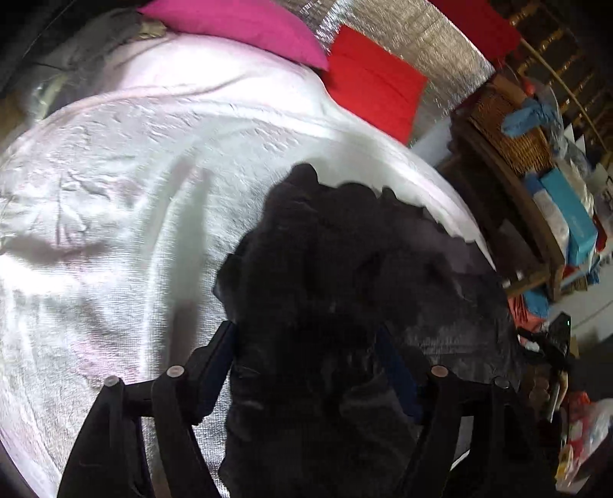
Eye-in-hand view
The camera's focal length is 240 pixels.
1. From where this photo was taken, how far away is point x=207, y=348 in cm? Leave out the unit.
8.8
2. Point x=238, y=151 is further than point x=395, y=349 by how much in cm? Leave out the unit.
16.8
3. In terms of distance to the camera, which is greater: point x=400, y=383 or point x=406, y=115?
point x=406, y=115
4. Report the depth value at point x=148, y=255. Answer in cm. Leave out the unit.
14.3
